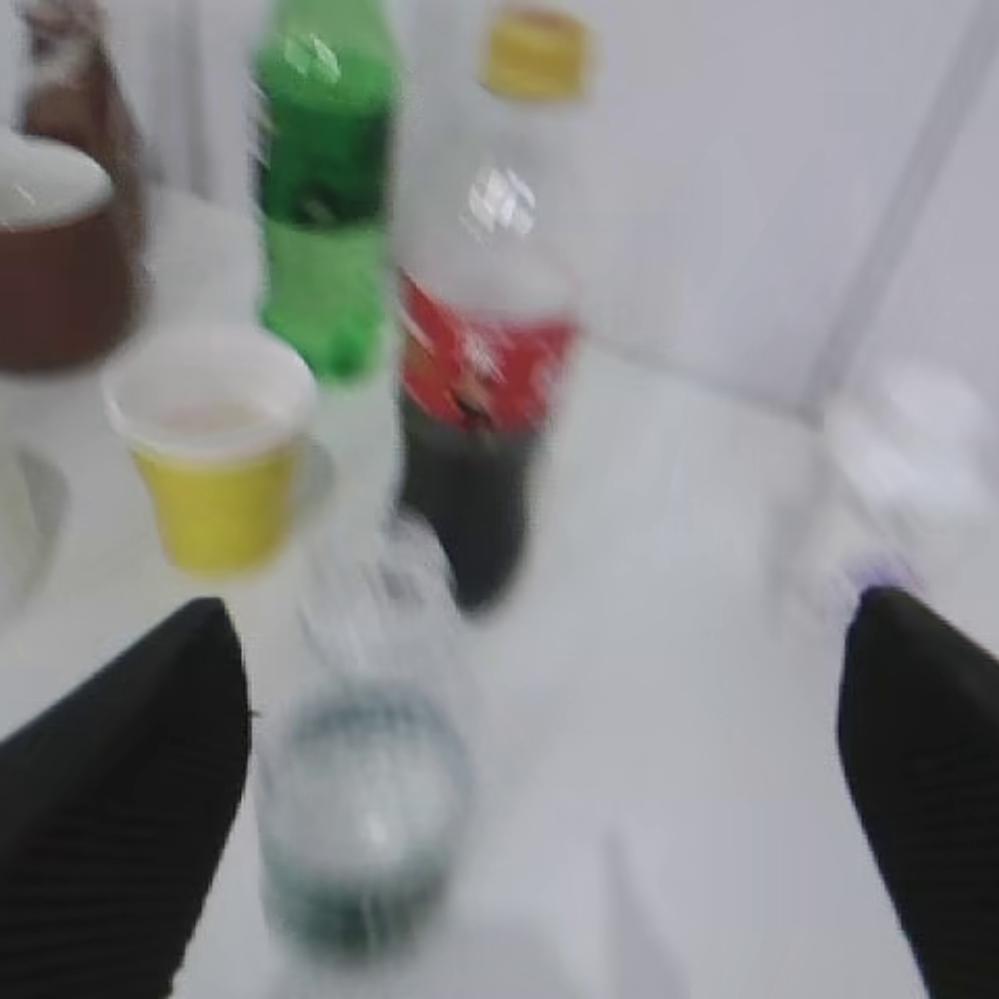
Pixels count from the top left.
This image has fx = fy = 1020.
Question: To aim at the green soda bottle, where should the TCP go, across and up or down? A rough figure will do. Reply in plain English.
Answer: The horizontal and vertical correction to target the green soda bottle is 10 cm left and 4 cm up.

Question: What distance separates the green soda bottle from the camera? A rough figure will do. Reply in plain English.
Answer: Looking through the camera, the green soda bottle is about 46 cm away.

